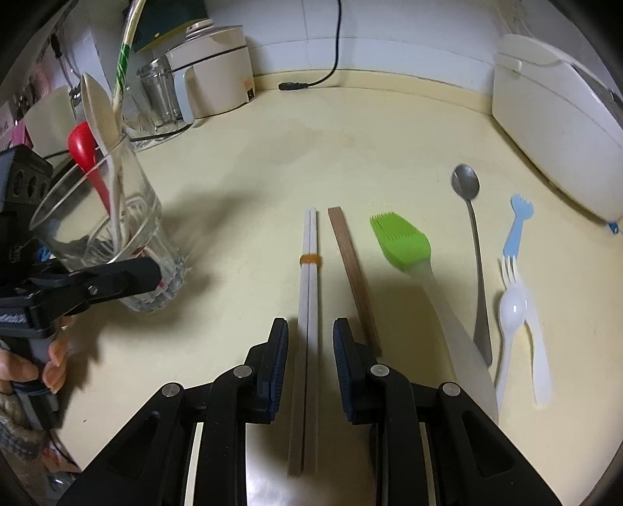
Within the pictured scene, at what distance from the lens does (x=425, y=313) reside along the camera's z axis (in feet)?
0.42

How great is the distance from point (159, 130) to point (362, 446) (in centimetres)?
58.4

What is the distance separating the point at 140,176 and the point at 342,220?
0.15m

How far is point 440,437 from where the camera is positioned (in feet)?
0.17

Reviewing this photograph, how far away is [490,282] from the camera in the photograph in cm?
13.2

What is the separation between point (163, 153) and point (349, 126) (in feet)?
1.01

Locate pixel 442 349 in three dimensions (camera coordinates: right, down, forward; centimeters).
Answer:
(7.5, 4.7, 11.3)

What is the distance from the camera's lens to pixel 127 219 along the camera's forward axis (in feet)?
0.37

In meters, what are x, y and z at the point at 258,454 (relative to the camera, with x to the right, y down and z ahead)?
(-0.026, 0.098, 0.094)

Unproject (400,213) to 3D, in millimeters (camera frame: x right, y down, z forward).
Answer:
(73, -42, 177)

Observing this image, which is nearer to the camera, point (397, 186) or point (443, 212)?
point (443, 212)

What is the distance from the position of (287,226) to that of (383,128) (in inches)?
8.42

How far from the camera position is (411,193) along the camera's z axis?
0.623ft

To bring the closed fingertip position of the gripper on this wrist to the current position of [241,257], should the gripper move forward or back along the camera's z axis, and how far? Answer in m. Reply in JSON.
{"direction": "forward", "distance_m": 0.041}

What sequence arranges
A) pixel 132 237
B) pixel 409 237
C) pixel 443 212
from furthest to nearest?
pixel 443 212 → pixel 409 237 → pixel 132 237

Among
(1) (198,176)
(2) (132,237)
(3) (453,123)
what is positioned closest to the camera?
(2) (132,237)

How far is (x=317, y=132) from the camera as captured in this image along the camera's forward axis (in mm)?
277

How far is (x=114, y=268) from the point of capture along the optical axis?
9.2 centimetres

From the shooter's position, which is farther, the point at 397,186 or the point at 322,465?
the point at 397,186

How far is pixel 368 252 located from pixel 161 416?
5.82 inches

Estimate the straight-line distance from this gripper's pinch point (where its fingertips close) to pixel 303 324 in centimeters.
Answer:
0.6

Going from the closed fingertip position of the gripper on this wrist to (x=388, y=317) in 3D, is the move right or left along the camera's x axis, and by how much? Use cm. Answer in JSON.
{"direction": "right", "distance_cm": 4.5}

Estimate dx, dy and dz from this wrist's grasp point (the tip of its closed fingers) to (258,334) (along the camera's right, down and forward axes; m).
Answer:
(-0.030, 0.004, 0.005)

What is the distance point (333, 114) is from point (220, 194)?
0.22 metres

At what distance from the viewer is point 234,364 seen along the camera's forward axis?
0.408 feet

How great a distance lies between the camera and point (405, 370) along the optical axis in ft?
0.36

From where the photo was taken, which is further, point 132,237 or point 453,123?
point 453,123
